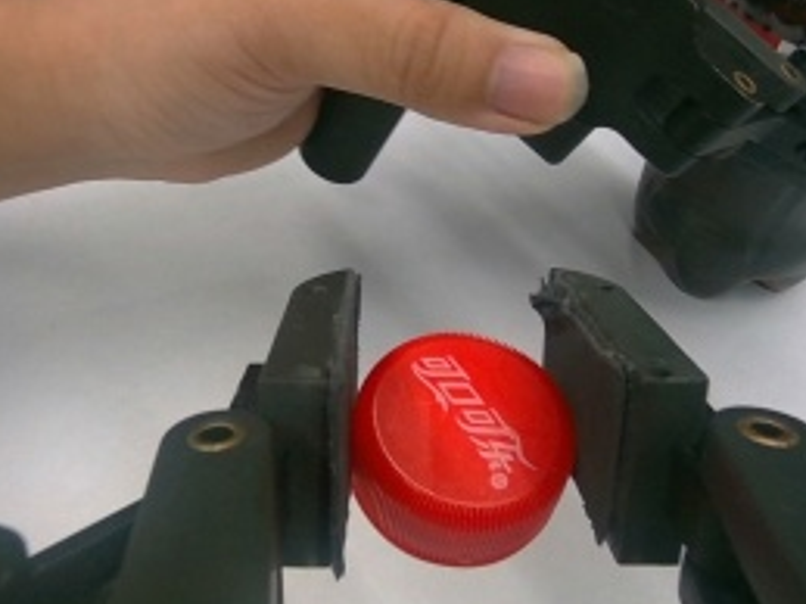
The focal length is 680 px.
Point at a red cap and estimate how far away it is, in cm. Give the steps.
Pixel: (462, 446)
Endpoints: (463, 334), (463, 565)
Size in the image = 565 - 334 = 231 px
True size ≈ 3.0 cm
Depth = focal length × true size / size in the image = 680 × 3.0 / 231 = 8.8 cm
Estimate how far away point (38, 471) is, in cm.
19.5
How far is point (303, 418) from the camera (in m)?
0.07
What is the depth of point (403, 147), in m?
0.26
